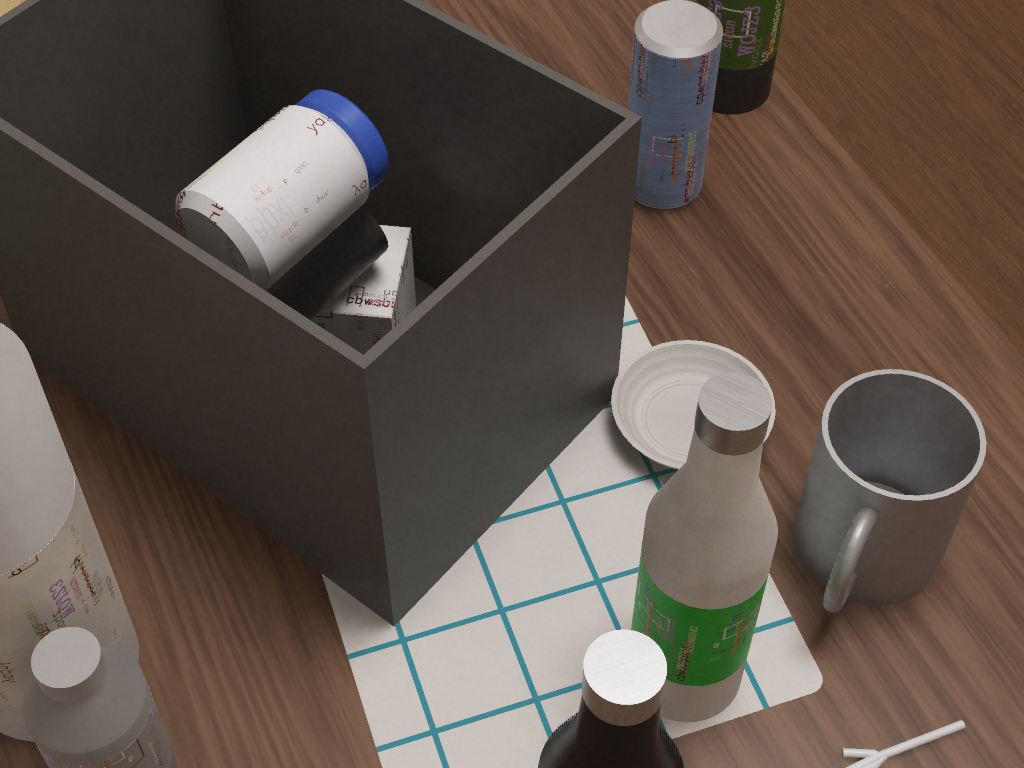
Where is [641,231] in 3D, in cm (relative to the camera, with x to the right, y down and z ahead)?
(8.4, -9.9, 100.7)

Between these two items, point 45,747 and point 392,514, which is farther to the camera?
point 392,514

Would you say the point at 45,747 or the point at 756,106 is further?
the point at 756,106

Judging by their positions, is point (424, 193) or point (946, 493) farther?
point (424, 193)

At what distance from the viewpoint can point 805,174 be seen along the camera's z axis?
1.040 meters

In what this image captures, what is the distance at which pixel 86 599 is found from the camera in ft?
2.386

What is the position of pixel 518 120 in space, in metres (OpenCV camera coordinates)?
(0.003, -0.137, 0.807)

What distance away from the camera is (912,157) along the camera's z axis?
214.2cm

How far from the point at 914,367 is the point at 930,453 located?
0.112m

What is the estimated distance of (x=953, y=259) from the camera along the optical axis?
6.644 feet

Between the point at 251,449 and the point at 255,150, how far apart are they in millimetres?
154

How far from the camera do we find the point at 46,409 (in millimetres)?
655

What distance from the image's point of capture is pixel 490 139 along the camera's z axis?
0.833 meters

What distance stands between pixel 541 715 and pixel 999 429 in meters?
0.326

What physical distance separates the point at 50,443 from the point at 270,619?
0.692 feet

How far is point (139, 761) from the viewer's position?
72.3cm

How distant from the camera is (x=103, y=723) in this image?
0.690m
